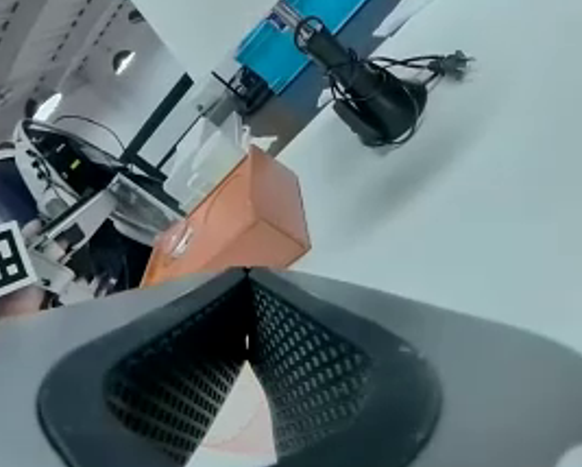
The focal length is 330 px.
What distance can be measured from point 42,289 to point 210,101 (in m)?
0.950

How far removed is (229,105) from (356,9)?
519 millimetres

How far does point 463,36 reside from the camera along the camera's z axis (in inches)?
12.30

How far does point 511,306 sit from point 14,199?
1315 millimetres

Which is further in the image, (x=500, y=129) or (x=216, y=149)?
(x=216, y=149)

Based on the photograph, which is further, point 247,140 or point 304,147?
point 247,140

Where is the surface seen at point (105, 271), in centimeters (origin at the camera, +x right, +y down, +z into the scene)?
(-73.0, 19.4, 126.2)

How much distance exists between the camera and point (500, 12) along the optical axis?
0.275 meters

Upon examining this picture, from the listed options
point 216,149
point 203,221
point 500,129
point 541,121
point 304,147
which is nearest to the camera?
point 541,121

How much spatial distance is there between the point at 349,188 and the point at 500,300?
200mm

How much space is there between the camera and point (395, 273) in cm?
26.8

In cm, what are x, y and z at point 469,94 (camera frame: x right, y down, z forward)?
(17.4, -11.8, 27.9)

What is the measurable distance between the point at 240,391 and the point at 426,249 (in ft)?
0.701

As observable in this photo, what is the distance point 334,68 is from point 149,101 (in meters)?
5.209

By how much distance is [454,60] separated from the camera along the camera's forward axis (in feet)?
0.933

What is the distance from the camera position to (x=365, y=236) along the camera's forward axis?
1.025 feet

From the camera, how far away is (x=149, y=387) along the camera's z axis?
0.226 ft

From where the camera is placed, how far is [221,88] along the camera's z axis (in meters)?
1.059

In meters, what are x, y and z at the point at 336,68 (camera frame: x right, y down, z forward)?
(0.052, -0.166, 0.312)

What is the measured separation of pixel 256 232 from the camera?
1.117 ft

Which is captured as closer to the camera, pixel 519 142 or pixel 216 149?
pixel 519 142

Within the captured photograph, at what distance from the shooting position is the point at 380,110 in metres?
0.328

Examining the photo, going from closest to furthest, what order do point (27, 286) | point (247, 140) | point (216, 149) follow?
point (27, 286) < point (216, 149) < point (247, 140)
